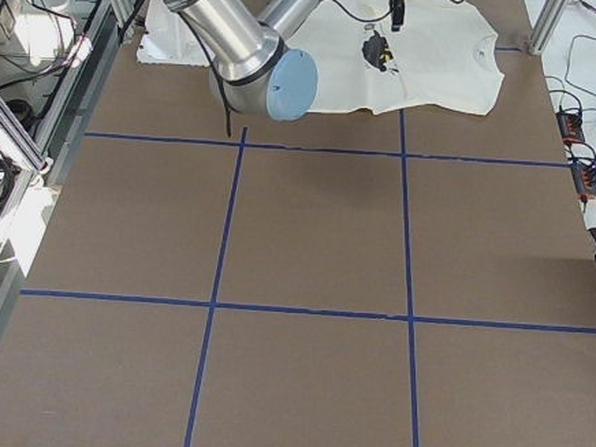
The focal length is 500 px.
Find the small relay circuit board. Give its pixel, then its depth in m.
(570, 125), 1.373 m
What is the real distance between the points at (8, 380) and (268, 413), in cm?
48.7
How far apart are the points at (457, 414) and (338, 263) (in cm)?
35.5
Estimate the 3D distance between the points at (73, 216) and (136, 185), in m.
0.150
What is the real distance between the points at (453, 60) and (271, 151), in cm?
58.6
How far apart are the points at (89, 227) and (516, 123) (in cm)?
106.0
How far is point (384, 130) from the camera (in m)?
1.280
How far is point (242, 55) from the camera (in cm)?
77.5
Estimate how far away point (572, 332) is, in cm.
98.6
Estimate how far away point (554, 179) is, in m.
1.194
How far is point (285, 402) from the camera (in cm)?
91.3
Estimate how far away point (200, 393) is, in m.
0.927
